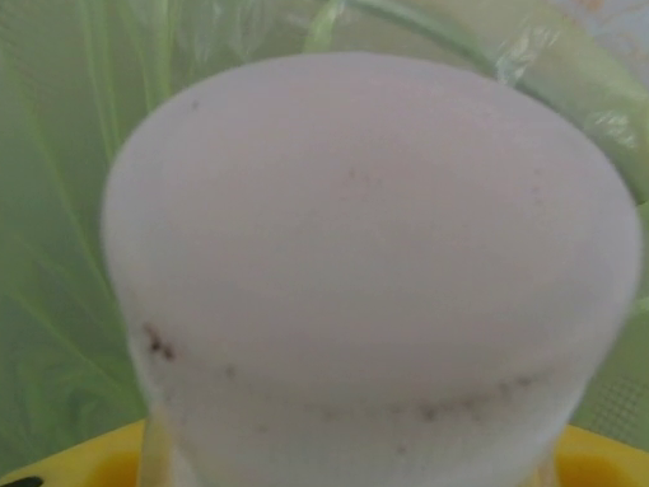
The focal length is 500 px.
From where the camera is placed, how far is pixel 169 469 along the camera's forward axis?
2.63 inches

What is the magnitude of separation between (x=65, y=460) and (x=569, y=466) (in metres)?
0.067

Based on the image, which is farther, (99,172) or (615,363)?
(99,172)

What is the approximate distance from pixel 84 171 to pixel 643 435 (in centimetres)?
20.6

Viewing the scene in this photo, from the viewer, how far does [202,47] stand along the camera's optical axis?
0.177m

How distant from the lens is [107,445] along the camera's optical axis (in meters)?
0.071

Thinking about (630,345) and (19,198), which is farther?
(19,198)

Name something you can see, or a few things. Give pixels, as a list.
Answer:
- white-capped bottle (369, 290)

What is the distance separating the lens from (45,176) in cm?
17.9

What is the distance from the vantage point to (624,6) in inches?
6.33

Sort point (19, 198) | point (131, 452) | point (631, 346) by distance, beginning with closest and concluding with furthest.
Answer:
point (131, 452) < point (631, 346) < point (19, 198)

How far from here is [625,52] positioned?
0.544 ft

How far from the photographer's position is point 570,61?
0.183 meters

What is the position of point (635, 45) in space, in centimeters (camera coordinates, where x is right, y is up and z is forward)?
(10.7, 6.8, 16.2)

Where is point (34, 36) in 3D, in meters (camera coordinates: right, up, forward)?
(-0.084, 0.060, 0.148)

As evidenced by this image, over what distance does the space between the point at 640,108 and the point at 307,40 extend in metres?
0.121

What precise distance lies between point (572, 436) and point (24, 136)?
0.174 meters

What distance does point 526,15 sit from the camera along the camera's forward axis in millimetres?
192
